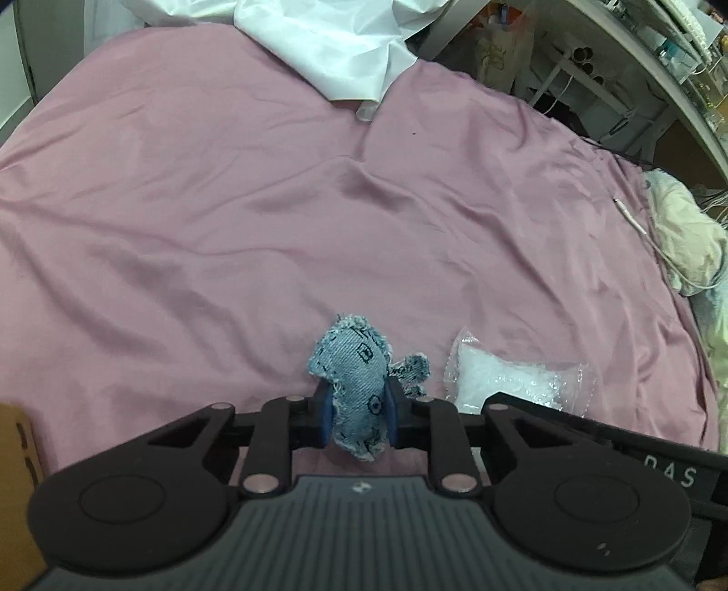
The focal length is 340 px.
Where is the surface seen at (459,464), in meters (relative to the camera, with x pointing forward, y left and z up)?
(0.065, -0.022, -0.035)

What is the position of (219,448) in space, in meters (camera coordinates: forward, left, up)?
(0.076, 0.036, -0.037)

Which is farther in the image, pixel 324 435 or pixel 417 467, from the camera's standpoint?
pixel 417 467

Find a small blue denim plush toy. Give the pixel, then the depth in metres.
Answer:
(358,367), 0.140 metres

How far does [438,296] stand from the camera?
20.6 centimetres

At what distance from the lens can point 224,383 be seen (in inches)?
6.08

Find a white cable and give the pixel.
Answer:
(636, 224)

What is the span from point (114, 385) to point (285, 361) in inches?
3.72

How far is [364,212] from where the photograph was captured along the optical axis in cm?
22.1

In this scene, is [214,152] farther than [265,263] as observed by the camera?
Yes

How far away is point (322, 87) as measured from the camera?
265 millimetres

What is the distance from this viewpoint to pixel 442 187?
9.90 inches

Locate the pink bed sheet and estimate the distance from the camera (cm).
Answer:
(227,204), 19.7 cm

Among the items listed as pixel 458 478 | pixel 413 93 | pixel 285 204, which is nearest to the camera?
pixel 458 478

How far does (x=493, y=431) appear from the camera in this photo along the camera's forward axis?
0.278 feet

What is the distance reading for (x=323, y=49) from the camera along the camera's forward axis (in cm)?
28.9

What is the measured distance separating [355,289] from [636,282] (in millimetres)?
354

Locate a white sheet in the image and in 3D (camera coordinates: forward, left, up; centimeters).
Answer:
[337, 40], at (32.3, 2.8, 32.1)

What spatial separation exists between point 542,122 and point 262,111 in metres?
0.371

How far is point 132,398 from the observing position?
0.138 meters

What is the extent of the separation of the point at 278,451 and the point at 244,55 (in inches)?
14.75
